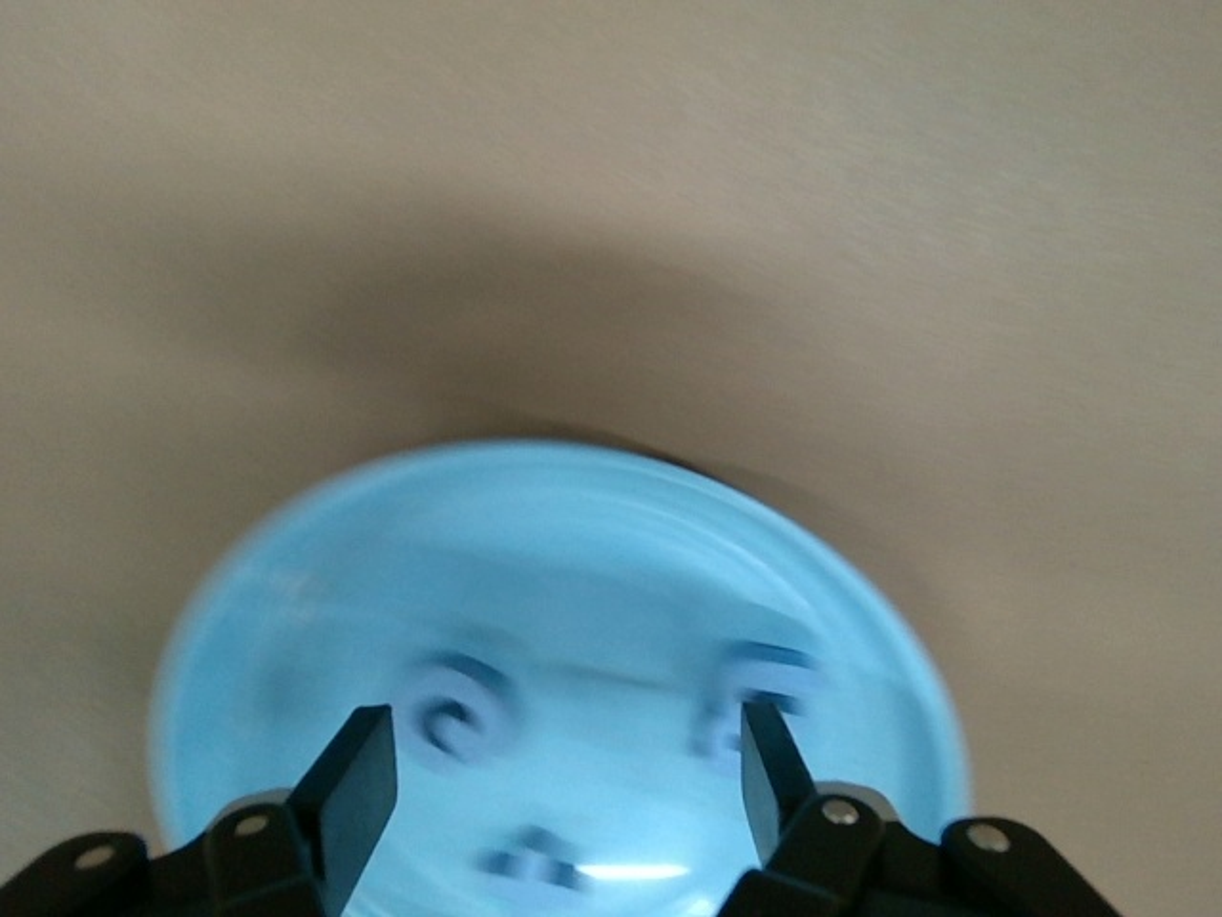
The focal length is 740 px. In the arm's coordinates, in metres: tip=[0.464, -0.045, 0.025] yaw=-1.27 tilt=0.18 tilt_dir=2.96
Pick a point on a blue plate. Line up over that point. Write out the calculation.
Blue plate: at (566, 612)
Where the gripper would land: (581, 664)
Error right in the image ≈ -0.004 m
Error up in the image ≈ 0.015 m
Image right, in the arm's axes = (cos(yaw), sin(yaw)) = (cos(-1.27), sin(-1.27)) = (0.296, -0.955)
Image up, in the arm's axes = (-sin(yaw), cos(yaw)) = (0.955, 0.296)
Move = error right * image right + error up * image up = -0.004 * (0.296, -0.955) + 0.015 * (0.955, 0.296) = (0.013, 0.008) m
Goal = tip + move = (0.464, -0.045) + (0.013, 0.008) = (0.477, -0.037) m
Length of the move = sqrt(0.013^2 + 0.008^2) = 0.015 m
Lined up before moving (within 0.02 m)? 0.015 < 0.02, so yes
